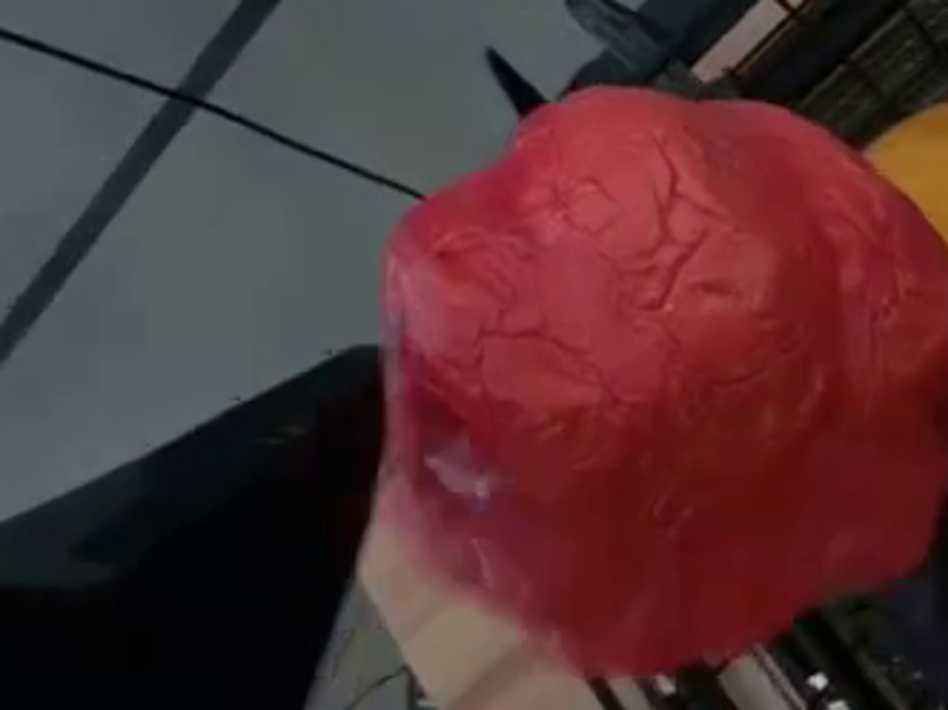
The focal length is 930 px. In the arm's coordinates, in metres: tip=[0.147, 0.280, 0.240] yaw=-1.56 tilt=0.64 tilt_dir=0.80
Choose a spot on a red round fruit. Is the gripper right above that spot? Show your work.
Red round fruit: at (677, 373)
Where the gripper would land: (699, 399)
Offset right in the picture ≈ 0.004 m
Offset up in the picture ≈ 0.004 m
Picture right, in the arm's axes = (cos(yaw), sin(yaw)) = (cos(-1.56), sin(-1.56)) = (0.011, -1.000)
Picture up, in the arm's axes = (-sin(yaw), cos(yaw)) = (1.000, 0.011)
Move = offset right * picture right + offset up * picture up = 0.004 * (0.011, -1.000) + 0.004 * (1.000, 0.011) = (0.004, -0.004) m
New position = tip + move = (0.147, 0.280) + (0.004, -0.004) = (0.151, 0.276) m
Length of the move = sqrt(0.004^2 + (-0.004)^2) = 0.006 m
Lined up (within 0.02 m)? 0.006 < 0.02, so yes
